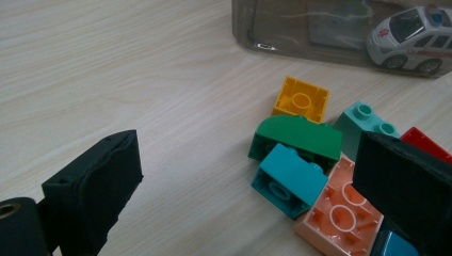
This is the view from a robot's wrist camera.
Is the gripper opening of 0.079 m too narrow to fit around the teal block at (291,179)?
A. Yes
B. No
B. No

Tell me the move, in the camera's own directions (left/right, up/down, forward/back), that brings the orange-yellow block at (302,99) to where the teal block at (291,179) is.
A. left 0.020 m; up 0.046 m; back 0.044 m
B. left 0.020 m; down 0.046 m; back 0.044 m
B. left 0.020 m; down 0.046 m; back 0.044 m

